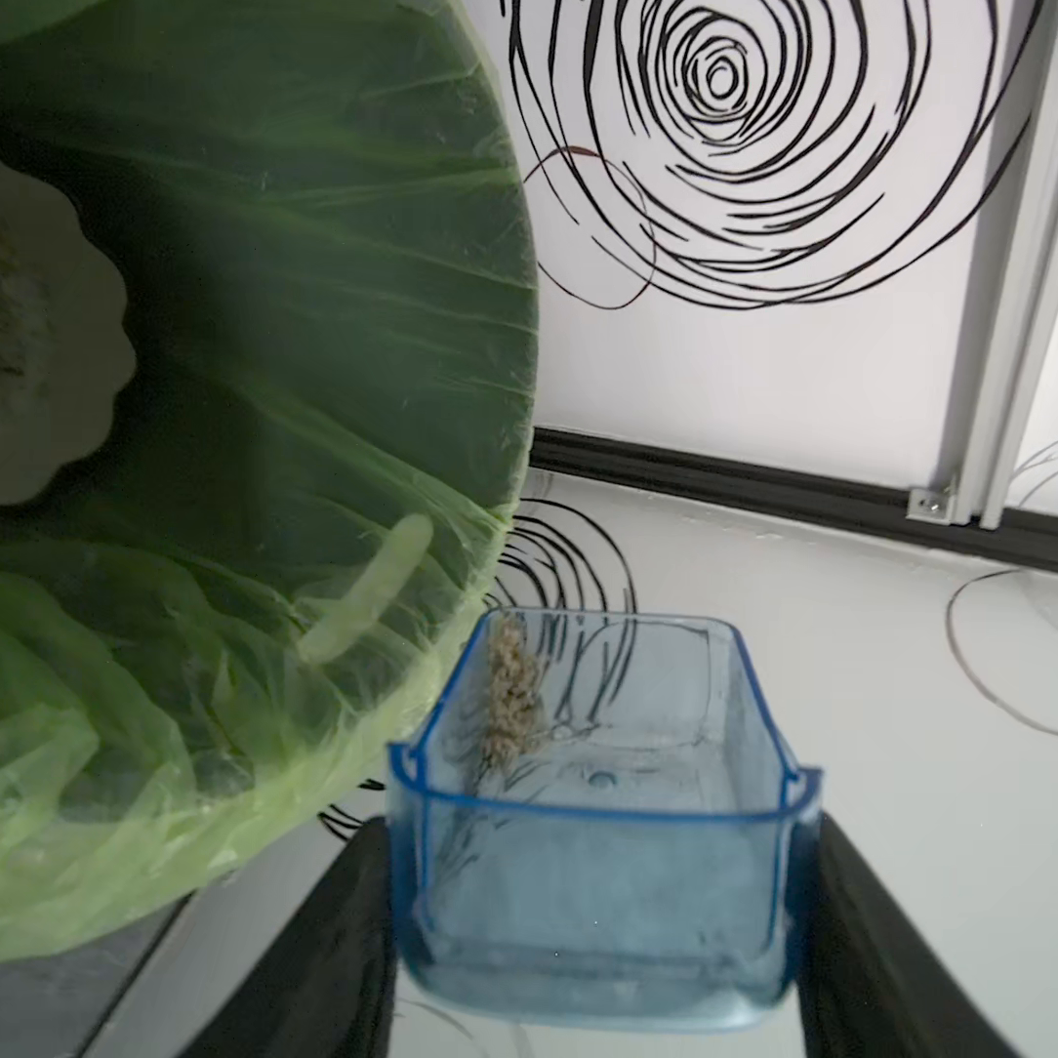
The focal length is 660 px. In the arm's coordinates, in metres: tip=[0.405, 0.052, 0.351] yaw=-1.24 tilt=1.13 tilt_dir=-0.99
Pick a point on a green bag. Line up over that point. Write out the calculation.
Green bag: at (11, 718)
Going straight down, the gripper lands at: (73, 628)
Gap right in the picture ~ -0.027 m
Gap up in the picture ~ 0.003 m
Picture right, in the arm's axes = (cos(yaw), sin(yaw)) = (cos(-1.24), sin(-1.24)) = (0.325, -0.946)
Picture up, in the arm's axes = (-sin(yaw), cos(yaw)) = (0.946, 0.325)
Move = gap right * picture right + gap up * picture up = -0.027 * (0.325, -0.946) + 0.003 * (0.946, 0.325) = (-0.006, 0.027) m
New position = tip + move = (0.405, 0.052) + (-0.006, 0.027) = (0.399, 0.079) m
Distance to move = sqrt((-0.006)**2 + 0.027**2) = 0.028 m
Lined up before the move (within 0.02 m)? 0.028 >= 0.02, so no
